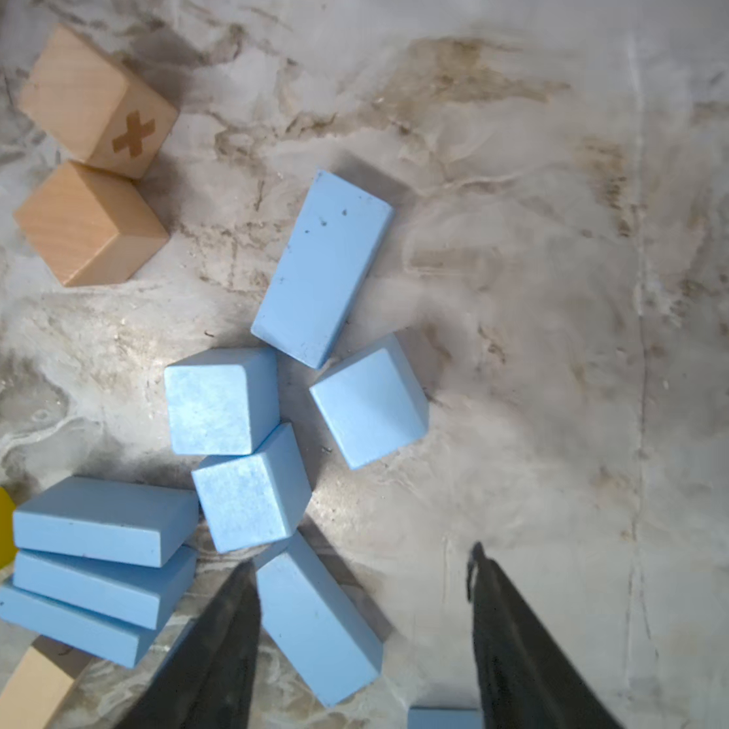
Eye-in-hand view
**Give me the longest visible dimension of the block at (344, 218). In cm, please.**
6 centimetres

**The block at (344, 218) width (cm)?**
3 centimetres

